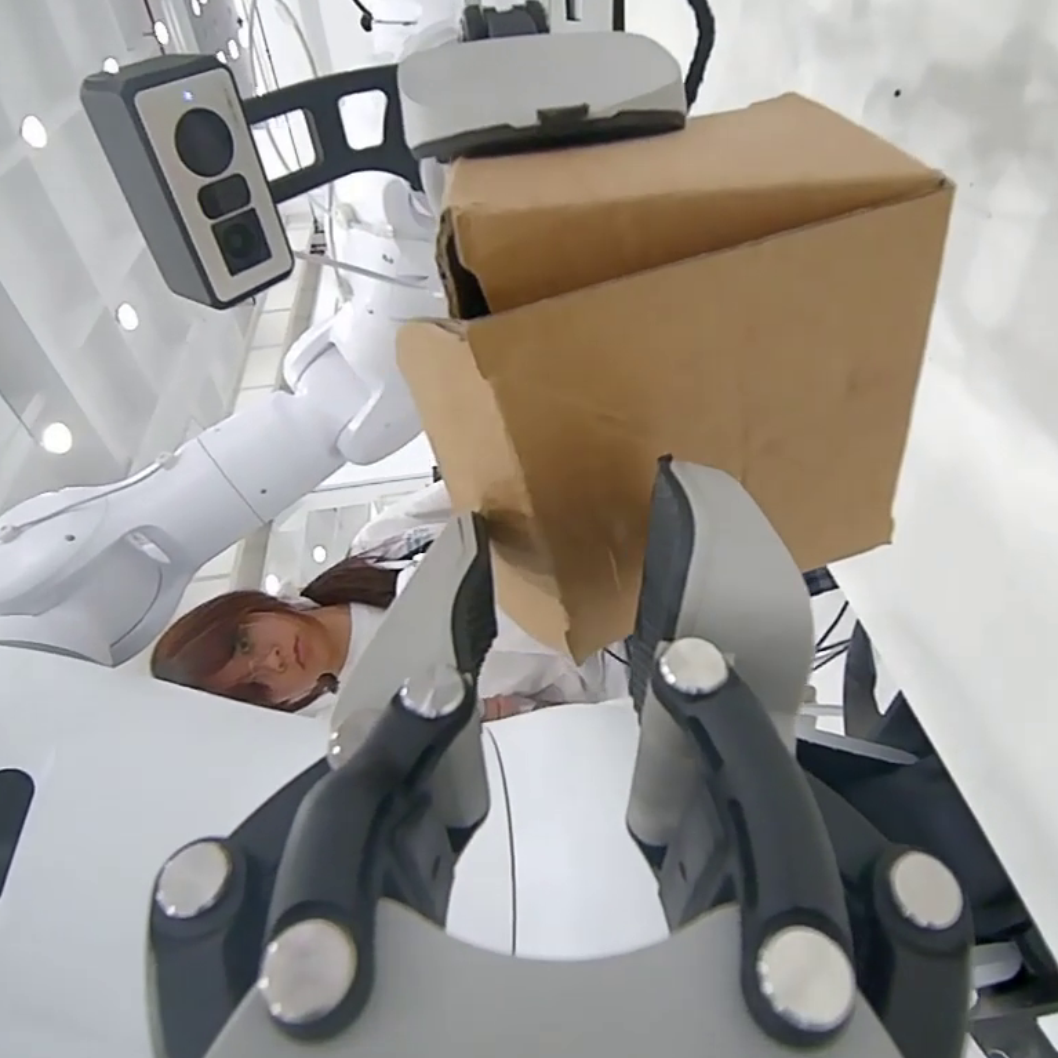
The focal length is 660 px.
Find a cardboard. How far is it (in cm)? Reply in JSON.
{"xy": [724, 290], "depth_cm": 11.4}
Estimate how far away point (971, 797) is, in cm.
27.2
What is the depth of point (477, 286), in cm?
11.4
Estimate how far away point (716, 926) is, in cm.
6.2
